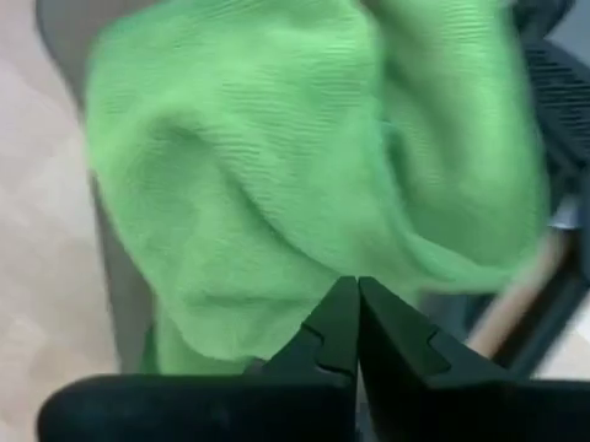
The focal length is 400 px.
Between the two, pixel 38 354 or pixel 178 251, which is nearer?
pixel 178 251

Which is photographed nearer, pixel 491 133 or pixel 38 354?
pixel 491 133

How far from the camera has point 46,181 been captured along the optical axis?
20.4 cm

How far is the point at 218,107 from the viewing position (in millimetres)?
127

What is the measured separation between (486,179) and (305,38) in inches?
2.98

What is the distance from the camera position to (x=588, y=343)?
245 millimetres

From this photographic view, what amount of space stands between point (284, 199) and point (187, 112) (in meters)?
0.041

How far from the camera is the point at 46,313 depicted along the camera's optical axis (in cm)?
20.7

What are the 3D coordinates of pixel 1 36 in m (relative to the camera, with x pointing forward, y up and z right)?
(0.198, 0.088, -0.138)

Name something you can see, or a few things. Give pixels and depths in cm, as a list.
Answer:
- green towels (295, 160): 12.7 cm

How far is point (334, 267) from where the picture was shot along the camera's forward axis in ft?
0.426

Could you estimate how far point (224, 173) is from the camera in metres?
0.133

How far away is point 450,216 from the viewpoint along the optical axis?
5.21 inches

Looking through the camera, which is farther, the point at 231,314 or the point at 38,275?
the point at 38,275

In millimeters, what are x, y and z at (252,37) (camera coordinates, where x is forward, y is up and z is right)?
(133, 61, -14)

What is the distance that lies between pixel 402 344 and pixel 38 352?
208 mm

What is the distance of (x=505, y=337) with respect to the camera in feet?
0.781

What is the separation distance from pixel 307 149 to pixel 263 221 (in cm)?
2.8
